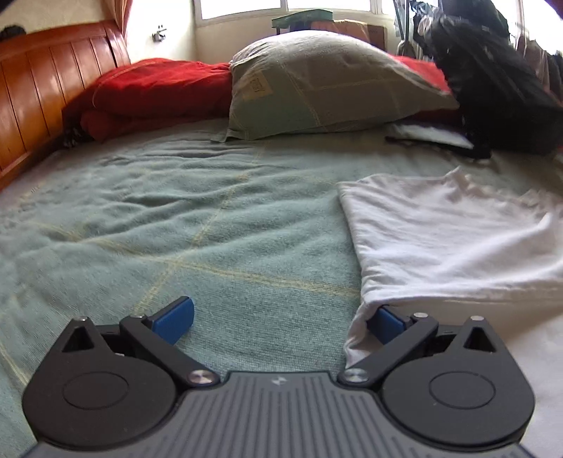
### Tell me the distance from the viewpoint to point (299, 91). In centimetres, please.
Depth: 40.6 centimetres.

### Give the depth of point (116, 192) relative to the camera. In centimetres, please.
Point (116, 192) sits about 30.0 centimetres away.

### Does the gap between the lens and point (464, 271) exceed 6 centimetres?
yes

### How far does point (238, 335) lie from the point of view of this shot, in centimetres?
The camera is 13.9 centimetres from point (238, 335).

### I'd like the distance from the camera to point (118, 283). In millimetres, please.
Point (118, 283) sits about 171 millimetres away.

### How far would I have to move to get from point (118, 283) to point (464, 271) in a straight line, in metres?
The distance is about 0.253 metres.

